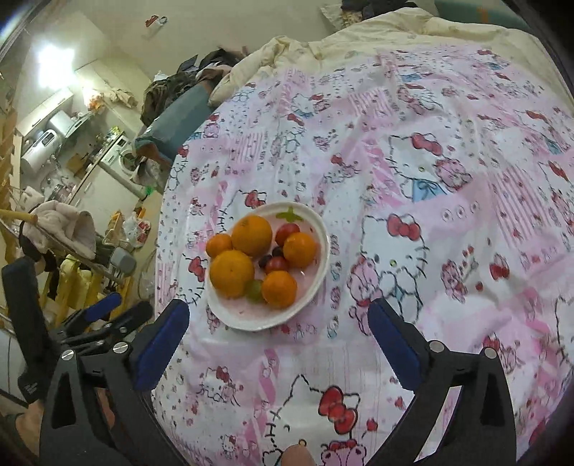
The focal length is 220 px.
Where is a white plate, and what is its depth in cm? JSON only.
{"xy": [254, 317], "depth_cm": 27.2}
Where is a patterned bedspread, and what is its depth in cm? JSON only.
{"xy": [433, 161], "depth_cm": 24.7}
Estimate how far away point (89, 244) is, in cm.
108.3
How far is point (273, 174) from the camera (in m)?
0.408
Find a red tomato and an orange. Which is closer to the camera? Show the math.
Red tomato: pixel (287, 228), depth ≈ 30.7 cm
Orange: pixel (280, 287), depth ≈ 25.2 cm
Depths: 25.2 < 30.7
Answer: orange
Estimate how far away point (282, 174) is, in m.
0.386
